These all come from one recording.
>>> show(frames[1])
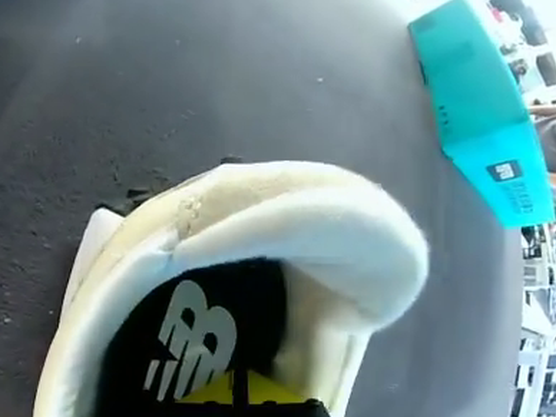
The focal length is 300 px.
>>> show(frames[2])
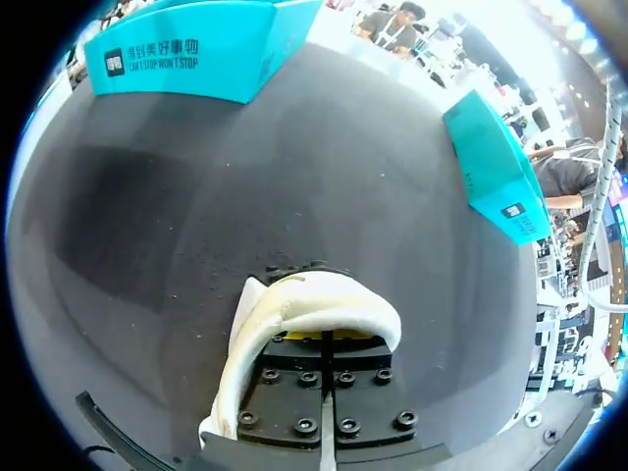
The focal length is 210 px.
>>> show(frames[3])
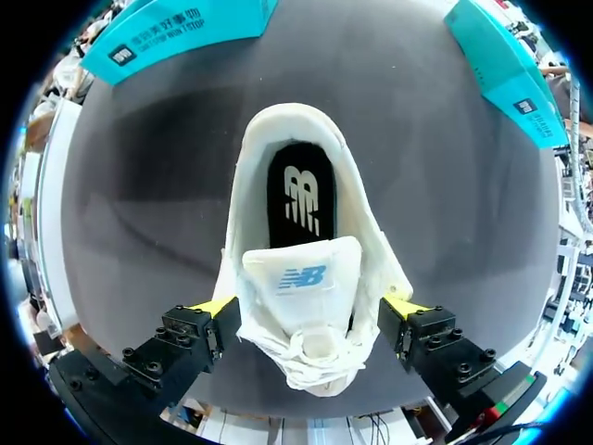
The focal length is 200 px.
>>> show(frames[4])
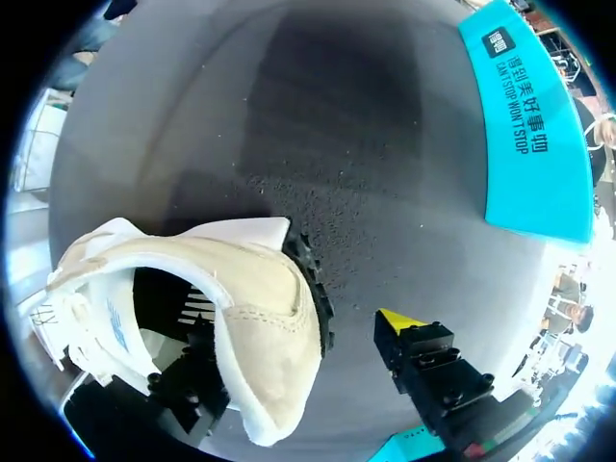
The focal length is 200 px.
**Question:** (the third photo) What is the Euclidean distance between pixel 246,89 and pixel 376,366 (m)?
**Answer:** 0.419 metres

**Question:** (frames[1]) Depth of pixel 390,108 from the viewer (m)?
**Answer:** 0.304 metres

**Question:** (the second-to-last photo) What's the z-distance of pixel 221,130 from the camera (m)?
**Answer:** 0.190 metres

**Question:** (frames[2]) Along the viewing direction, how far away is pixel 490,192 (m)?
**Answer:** 0.286 metres

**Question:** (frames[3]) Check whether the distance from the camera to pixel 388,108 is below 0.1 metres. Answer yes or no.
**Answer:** no

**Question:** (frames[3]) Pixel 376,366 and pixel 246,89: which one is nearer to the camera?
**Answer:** pixel 246,89

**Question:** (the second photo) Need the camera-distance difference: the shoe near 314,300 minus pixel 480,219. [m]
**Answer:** -0.252 metres

